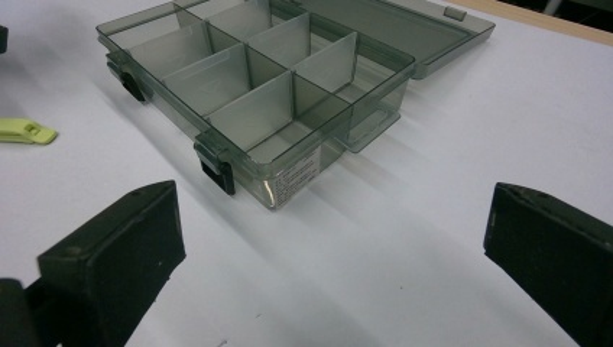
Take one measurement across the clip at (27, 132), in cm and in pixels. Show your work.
Real span ≈ 1.7 cm
Edges: (27, 144), (29, 119)
Span in pixels = √((29 - 27)² + (144 - 119)²) = 25 px
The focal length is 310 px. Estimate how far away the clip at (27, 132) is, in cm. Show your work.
Distance = focal length · real span / span in pixels = 310 · 1.7 / 25 = 21.1 cm
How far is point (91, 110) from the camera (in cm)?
23.5
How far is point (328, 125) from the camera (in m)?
0.161
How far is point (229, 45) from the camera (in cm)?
23.2
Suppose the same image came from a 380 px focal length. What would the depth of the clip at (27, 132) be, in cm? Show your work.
Distance = focal length · real span / span in pixels = 380 · 1.7 / 25 = 25.8 cm
